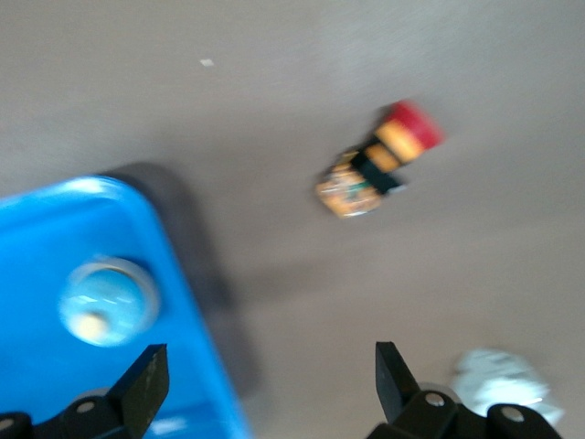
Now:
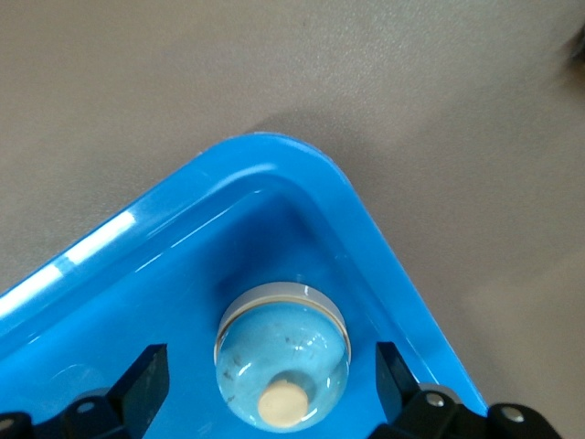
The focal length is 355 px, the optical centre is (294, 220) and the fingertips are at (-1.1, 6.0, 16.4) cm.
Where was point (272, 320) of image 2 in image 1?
[104, 281]
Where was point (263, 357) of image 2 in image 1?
[92, 299]
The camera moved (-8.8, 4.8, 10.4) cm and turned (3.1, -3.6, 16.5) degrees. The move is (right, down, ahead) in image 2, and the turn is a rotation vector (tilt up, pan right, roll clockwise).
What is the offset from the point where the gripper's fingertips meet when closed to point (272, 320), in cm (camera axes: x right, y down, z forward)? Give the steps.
In image 1: (104, 281)
Lens distortion: small
Corrected for the turn = (104, 281) rotated by (-3.1, 3.6, -16.5) degrees = (156, 346)
Shift in x = 156 - 272 = -116 px
Pixels from centre = 156 - 294 = -138 px
Depth = (focal length · move right - pixels from centre · move ahead) / shift = (355 · (-8.8) - (-138) · 10.4) / (-116) = (-3124 - (-1435.2)) / (-116) = -1688.8 / (-116) = 14.6 cm
Right of the camera = (x - centre x) · depth / focal length = (272 - 294) · 14.6 / 355 = -0.9 cm
Down from the camera = (y - centre y) · depth / focal length = (320 - 220) · 14.6 / 355 = 4.1 cm
Offset = (right, down, depth) - fingertips = (-0.9, 4.1, 14.6) - (-1.1, 6.0, 16.4) = (0.2, -1.9, -1.8) cm
Is that point where the fingertips would close? no
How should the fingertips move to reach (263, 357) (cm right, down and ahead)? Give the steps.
In image 1: (92, 299)
Lens distortion: small
Corrected for the turn = (92, 299) rotated by (-3.1, 3.6, -16.5) degrees = (150, 367)
Shift in x = 150 - 263 = -113 px
Pixels from centre = 150 - 294 = -144 px
Depth = (focal length · move right - pixels from centre · move ahead) / shift = (355 · (-8.8) - (-144) · 10.4) / (-113) = (-3124 - (-1497.6)) / (-113) = -1626.4 / (-113) = 14.4 cm
Right of the camera = (x - centre x) · depth / focal length = (263 - 294) · 14.4 / 355 = -1.3 cm
Down from the camera = (y - centre y) · depth / focal length = (357 - 220) · 14.4 / 355 = 5.6 cm
Offset = (right, down, depth) - fingertips = (-1.3, 5.6, 14.4) - (-1.1, 6.0, 16.4) = (-0.2, -0.4, -2.0) cm
Is that point where the fingertips would close? yes
